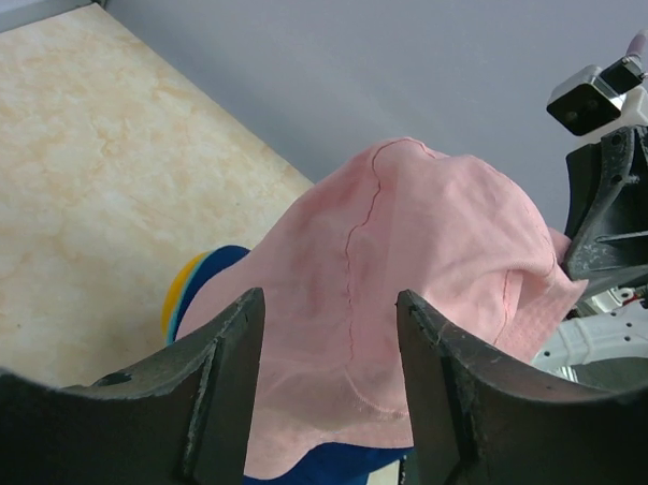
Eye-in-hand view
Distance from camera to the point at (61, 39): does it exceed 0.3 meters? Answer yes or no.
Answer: Yes.
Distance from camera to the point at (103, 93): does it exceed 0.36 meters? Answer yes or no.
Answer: Yes.
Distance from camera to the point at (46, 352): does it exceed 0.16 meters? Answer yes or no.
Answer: Yes.
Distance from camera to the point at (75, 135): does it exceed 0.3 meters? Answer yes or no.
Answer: Yes.
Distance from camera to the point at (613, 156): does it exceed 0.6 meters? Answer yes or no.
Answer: No.
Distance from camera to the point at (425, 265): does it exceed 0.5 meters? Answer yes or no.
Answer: No.
